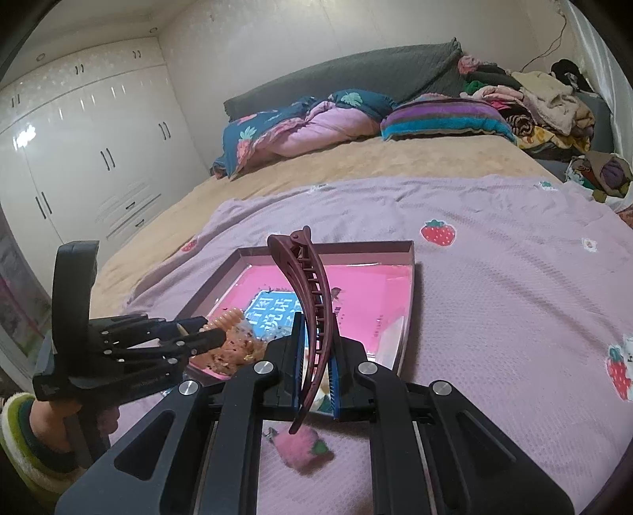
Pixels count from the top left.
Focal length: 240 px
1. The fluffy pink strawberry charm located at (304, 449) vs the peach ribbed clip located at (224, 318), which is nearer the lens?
fluffy pink strawberry charm
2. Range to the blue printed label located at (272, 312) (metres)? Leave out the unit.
0.314
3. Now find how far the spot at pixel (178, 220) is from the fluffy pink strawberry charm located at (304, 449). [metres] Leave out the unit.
1.105
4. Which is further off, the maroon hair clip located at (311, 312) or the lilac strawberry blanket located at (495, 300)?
lilac strawberry blanket
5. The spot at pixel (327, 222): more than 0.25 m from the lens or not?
yes
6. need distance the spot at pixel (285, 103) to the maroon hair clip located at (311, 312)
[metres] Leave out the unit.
2.168
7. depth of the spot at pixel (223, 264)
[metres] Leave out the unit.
0.402
